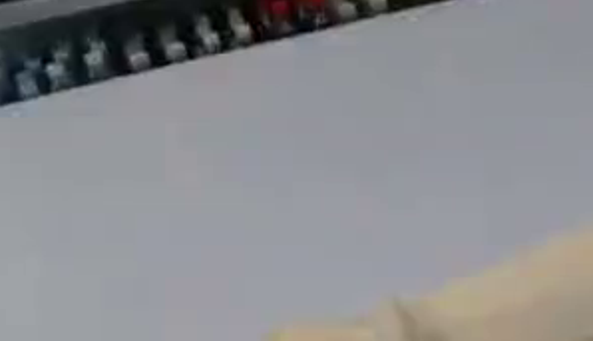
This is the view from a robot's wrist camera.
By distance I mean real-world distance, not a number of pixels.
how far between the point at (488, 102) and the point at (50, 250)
~28.7cm
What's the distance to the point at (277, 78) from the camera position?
~53.1cm
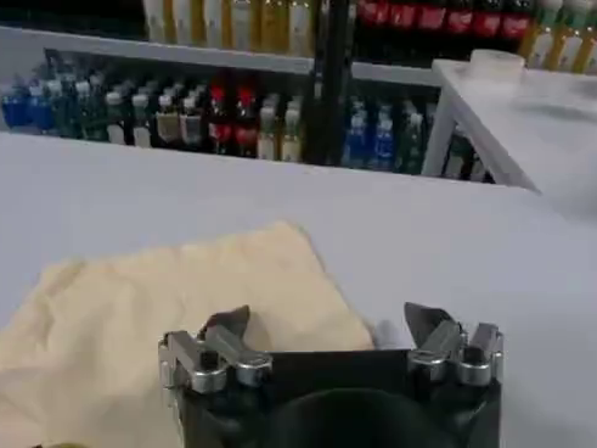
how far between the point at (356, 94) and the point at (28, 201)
~105.5cm
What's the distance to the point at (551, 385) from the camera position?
~20.1cm
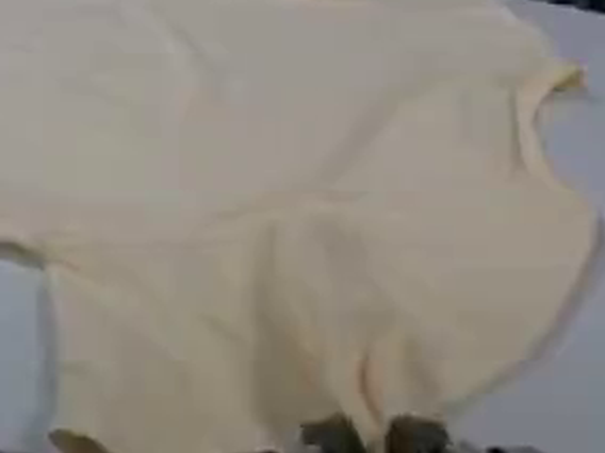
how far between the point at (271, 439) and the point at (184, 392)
~3.6cm
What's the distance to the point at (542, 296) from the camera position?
~30.6cm
